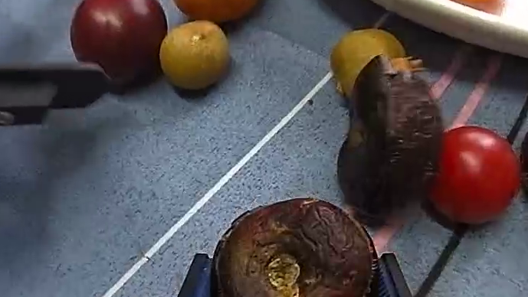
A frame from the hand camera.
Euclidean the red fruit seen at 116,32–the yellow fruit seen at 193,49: 1.2 in
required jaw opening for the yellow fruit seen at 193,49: 1.0 in
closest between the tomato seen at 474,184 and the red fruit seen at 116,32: the tomato
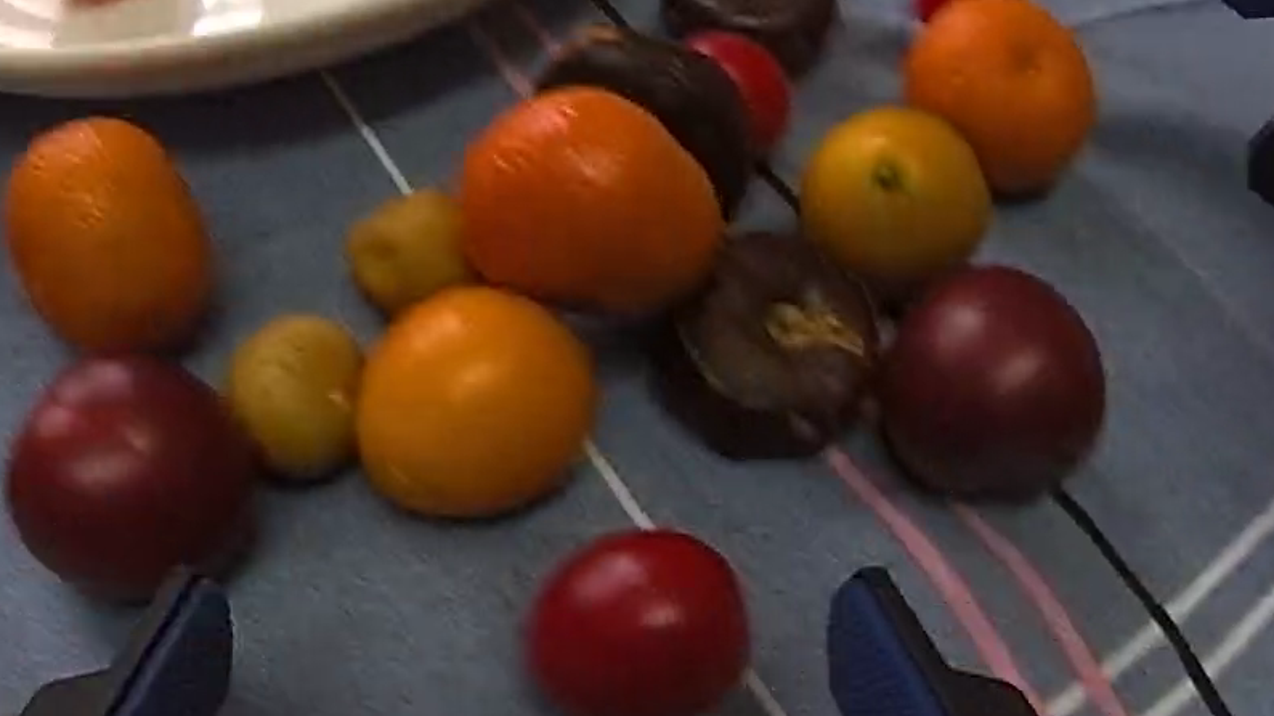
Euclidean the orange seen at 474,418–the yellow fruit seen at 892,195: 3.3 in
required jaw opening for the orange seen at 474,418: 1.4 in
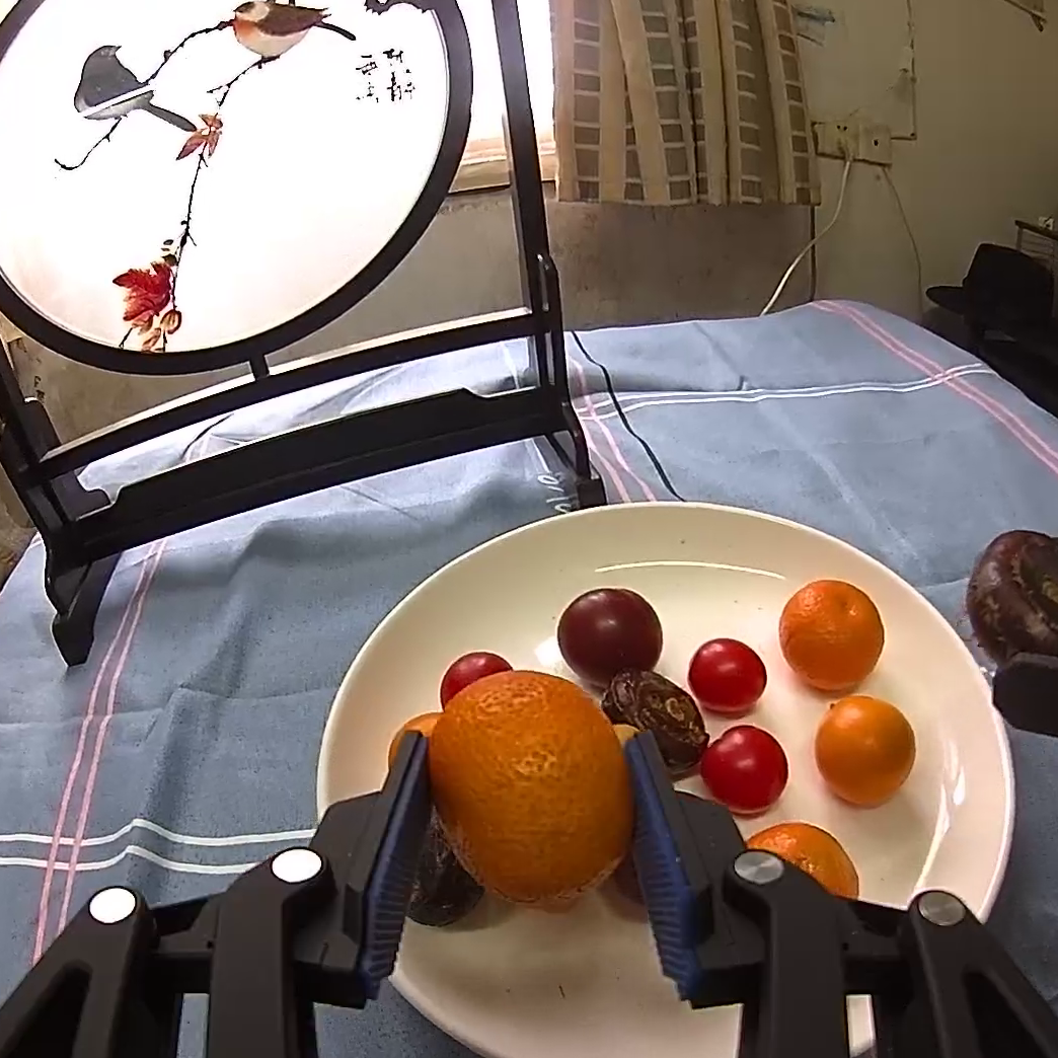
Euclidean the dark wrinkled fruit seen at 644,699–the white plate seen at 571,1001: 4.1 in
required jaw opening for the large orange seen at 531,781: 1.3 in
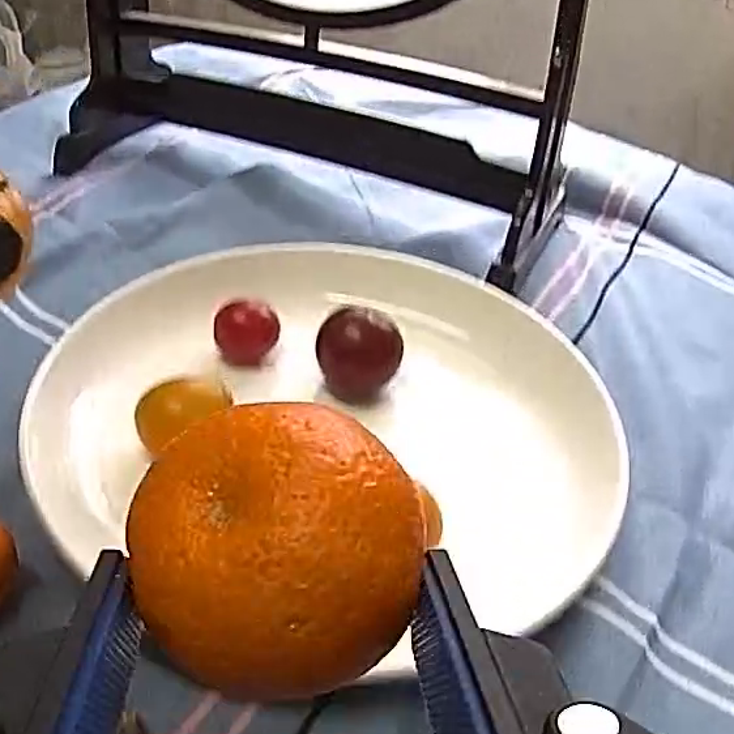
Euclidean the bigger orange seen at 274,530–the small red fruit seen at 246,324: 11.2 in
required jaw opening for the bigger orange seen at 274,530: 1.7 in
